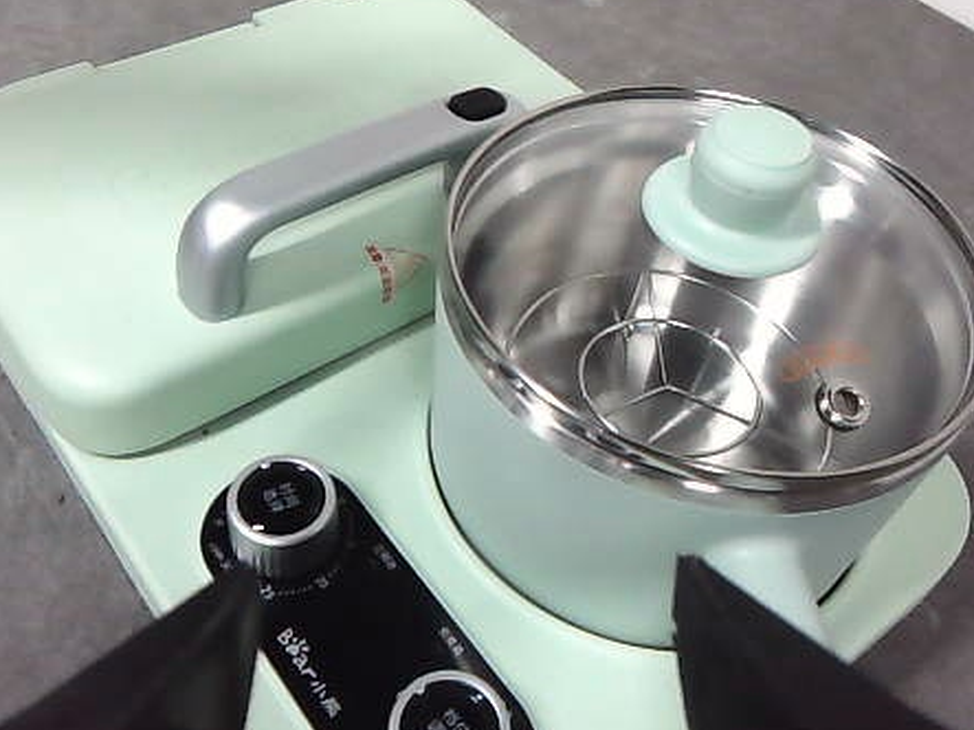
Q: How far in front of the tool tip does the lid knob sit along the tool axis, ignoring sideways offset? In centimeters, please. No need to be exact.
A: Approximately 14 cm.
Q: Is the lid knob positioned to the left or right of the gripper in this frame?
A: Right.
